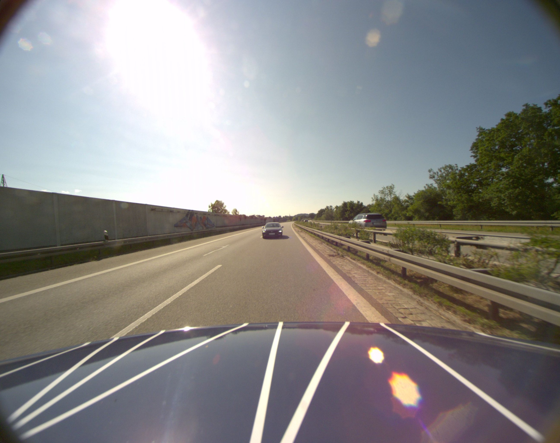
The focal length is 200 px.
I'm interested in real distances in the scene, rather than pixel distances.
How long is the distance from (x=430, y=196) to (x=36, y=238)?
2423 inches

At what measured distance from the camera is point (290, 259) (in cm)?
852

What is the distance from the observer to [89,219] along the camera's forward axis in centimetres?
1102

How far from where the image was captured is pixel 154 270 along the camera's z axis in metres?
7.14

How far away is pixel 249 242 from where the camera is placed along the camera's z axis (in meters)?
15.9

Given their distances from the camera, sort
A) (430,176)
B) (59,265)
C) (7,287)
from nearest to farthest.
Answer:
1. (7,287)
2. (59,265)
3. (430,176)

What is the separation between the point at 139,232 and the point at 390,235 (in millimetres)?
16417

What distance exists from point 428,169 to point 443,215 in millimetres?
12948

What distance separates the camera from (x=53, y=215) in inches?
366

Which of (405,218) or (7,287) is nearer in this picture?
(7,287)

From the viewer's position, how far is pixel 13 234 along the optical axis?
7.94 meters

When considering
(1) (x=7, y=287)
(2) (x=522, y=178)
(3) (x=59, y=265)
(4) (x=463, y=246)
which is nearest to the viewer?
(4) (x=463, y=246)

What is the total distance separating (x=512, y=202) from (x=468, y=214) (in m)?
16.4

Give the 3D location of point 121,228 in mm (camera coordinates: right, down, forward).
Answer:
(-10676, 337, 13133)

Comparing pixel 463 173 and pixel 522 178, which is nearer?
pixel 522 178

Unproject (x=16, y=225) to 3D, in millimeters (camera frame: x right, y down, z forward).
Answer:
(-10771, 61, 8021)

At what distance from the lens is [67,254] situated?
8066 millimetres

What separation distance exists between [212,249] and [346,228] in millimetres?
8102

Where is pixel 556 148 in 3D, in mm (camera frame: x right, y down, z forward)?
(40721, -11016, 29029)

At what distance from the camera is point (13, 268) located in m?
7.33

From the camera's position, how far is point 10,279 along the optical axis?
641 centimetres

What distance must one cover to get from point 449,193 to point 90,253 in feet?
193

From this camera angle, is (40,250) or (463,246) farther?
(40,250)
